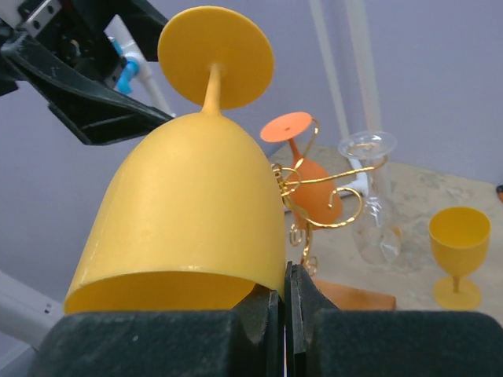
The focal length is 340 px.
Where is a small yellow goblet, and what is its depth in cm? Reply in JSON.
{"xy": [459, 228], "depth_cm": 52.3}
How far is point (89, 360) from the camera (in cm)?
3.0
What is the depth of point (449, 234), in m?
0.529
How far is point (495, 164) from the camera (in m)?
0.727
